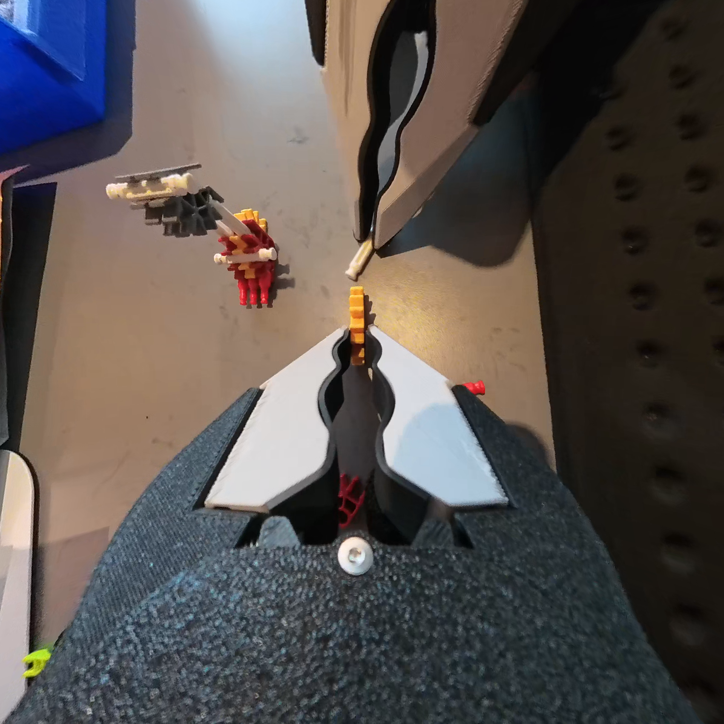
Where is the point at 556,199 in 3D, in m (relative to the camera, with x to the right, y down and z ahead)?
(0.082, -0.068, 0.127)

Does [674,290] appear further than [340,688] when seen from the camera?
Yes

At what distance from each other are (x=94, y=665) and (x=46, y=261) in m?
0.268

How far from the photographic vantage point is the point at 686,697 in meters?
0.097

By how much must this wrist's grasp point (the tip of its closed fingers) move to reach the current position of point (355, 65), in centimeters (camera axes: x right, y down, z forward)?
(-0.2, -8.7, -4.7)

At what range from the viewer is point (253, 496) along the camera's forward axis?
6.4 centimetres

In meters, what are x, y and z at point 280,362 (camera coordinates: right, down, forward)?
(-0.044, 0.000, 0.163)

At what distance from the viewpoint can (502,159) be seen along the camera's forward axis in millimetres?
148

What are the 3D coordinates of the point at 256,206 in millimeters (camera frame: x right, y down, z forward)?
(-61, -90, 176)

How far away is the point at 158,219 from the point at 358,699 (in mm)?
139

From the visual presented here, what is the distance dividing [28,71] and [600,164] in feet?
0.971

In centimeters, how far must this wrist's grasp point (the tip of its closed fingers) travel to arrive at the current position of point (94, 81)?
24.5

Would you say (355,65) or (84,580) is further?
(84,580)

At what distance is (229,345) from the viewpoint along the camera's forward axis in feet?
0.561

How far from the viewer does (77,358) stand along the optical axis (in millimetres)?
193

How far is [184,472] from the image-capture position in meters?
0.069

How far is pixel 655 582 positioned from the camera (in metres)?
0.102

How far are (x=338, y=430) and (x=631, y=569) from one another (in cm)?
12.1

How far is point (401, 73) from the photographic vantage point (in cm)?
13.0

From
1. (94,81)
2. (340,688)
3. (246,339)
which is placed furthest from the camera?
(94,81)

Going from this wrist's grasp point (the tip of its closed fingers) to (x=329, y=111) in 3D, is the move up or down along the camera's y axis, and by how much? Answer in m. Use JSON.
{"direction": "up", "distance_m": 0.126}

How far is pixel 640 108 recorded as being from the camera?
119 mm

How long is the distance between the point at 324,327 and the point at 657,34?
0.181 meters

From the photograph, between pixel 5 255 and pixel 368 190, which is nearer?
pixel 368 190

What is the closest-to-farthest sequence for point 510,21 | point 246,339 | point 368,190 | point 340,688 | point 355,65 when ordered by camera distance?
1. point 340,688
2. point 510,21
3. point 355,65
4. point 368,190
5. point 246,339

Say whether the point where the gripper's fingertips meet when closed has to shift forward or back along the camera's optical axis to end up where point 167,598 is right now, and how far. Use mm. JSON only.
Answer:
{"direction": "back", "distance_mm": 105}
